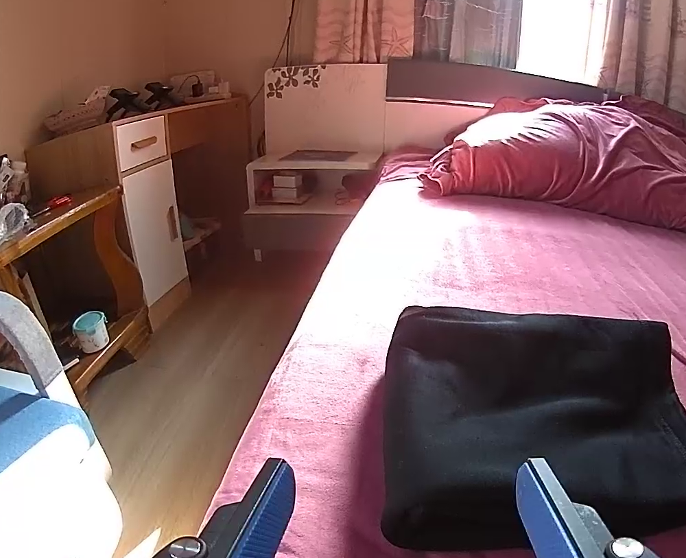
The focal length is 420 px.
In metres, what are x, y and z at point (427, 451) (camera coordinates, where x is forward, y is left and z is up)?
(0.259, -0.054, -0.113)

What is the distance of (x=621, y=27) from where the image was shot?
4.404 ft

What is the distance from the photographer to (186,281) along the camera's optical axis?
158.9 cm

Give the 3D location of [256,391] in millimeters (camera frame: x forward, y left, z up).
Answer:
(1089, 236, -291)

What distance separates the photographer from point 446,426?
0.938 feet

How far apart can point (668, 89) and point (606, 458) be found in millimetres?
2029

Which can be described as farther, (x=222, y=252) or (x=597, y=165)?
(x=222, y=252)

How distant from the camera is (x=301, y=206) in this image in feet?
5.549

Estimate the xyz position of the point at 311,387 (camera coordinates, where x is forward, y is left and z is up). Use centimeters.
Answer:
(42.7, 3.3, -11.0)

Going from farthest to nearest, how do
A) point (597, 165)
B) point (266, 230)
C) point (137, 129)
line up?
1. point (266, 230)
2. point (137, 129)
3. point (597, 165)

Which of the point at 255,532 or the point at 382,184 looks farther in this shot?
the point at 382,184

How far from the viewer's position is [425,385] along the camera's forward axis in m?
0.331

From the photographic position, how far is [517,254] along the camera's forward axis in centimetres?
71.0

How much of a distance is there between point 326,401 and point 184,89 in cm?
195.2

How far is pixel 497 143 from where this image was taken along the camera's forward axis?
1.038m

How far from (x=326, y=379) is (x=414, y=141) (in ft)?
4.951

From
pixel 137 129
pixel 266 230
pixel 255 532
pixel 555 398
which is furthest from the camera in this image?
pixel 266 230

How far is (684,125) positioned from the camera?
137.4 centimetres

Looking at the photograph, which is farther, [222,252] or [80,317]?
[222,252]

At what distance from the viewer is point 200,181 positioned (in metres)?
2.055

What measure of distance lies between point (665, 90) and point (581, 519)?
2.178 meters

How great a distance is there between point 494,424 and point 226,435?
2.665 feet

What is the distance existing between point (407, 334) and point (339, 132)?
157.1 centimetres
